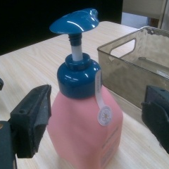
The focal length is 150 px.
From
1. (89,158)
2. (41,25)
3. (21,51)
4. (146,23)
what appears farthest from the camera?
(146,23)

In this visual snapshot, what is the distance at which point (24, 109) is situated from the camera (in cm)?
6.9

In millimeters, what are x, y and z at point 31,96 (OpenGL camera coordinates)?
(-29, -6, -82)

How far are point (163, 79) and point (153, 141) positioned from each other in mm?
86

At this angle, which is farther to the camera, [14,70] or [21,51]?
[21,51]

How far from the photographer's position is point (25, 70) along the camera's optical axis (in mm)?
381

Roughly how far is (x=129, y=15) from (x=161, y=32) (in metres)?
2.898

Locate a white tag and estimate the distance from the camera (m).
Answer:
[102, 106], 0.132 m

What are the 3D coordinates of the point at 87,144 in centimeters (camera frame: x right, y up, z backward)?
(0.3, -5.3, -13.5)

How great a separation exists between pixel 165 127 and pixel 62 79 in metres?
0.078

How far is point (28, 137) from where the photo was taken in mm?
67

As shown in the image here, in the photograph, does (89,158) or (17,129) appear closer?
(17,129)

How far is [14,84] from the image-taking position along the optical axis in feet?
1.112

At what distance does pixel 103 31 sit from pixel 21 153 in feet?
1.776

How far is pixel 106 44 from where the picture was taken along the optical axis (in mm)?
284

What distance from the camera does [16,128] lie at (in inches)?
2.60

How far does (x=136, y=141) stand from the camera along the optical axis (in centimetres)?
21.1

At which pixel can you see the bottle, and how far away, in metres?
(85,129), 0.130 metres

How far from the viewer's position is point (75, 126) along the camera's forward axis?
13.1cm
